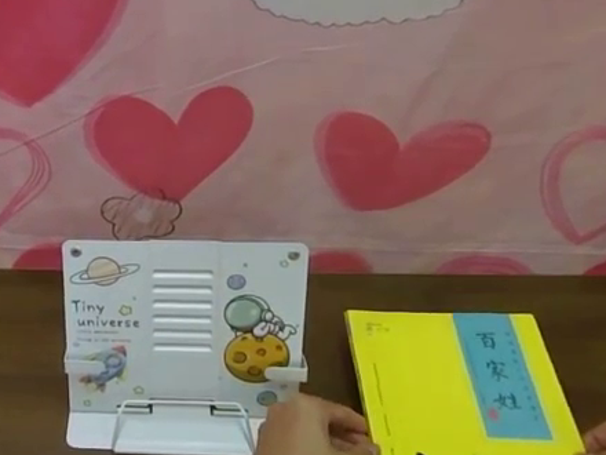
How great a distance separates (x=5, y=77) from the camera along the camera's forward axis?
0.522 metres

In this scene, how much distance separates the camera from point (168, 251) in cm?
54.4

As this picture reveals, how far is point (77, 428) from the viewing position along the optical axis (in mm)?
578

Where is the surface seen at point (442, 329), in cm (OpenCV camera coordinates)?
(12.0, 10.3, 67.1)

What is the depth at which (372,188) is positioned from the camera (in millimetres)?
689

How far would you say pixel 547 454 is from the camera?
2.026ft

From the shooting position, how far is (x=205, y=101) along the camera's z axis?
58.2 cm

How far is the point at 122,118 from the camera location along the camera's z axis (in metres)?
0.576

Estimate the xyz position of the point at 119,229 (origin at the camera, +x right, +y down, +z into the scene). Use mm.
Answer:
(-193, 5, 678)

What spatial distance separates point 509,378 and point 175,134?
14.80 inches

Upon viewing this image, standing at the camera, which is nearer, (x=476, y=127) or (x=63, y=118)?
(x=63, y=118)

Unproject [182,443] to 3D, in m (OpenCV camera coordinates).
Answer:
(-0.108, 0.215, 0.591)

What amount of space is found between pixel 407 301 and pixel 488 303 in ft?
0.288

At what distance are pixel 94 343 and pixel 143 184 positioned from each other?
184 mm

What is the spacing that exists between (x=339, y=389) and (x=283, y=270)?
23.2 centimetres

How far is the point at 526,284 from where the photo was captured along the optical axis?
82.1 centimetres

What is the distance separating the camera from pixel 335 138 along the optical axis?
63.3 centimetres

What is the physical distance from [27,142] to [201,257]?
21.3 cm

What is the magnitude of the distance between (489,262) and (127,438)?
45.0 centimetres
